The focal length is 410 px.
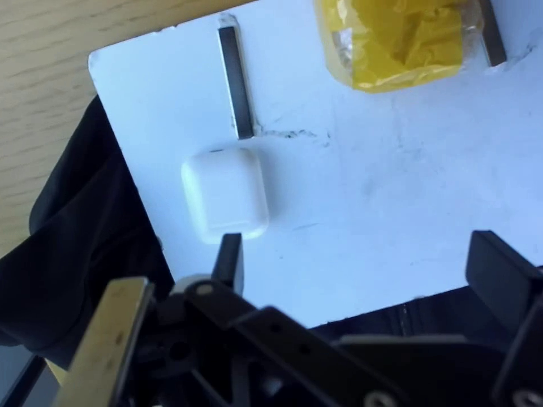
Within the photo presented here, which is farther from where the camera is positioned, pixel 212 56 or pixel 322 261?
pixel 322 261

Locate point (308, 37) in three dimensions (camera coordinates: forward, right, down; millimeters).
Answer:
(217, 19, -87)

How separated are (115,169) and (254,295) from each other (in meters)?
0.115

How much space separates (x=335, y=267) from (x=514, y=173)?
0.125 meters

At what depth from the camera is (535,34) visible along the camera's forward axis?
22.7 cm

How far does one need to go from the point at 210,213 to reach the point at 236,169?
0.032m

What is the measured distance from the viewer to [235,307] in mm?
102

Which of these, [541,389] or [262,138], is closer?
[541,389]

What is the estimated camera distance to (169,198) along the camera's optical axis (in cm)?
24.2

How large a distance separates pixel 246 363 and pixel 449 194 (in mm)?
200

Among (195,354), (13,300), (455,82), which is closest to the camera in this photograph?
(195,354)

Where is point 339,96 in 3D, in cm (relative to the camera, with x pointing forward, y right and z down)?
(22.9, 3.8, -5.9)

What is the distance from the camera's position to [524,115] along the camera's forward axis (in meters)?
0.241

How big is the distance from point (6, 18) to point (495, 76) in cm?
26.6

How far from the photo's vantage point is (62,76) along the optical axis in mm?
229

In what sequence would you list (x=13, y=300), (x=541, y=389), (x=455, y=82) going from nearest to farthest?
(x=541, y=389) < (x=13, y=300) < (x=455, y=82)

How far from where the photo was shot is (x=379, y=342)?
96mm

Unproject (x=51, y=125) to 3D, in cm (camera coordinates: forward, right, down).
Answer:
(23.9, -12.4, -4.4)

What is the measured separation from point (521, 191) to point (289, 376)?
237mm

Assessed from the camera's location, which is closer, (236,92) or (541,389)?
(541,389)

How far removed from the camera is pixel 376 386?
2.83 inches

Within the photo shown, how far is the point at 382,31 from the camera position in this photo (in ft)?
0.543

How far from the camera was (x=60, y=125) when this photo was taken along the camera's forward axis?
9.40 inches
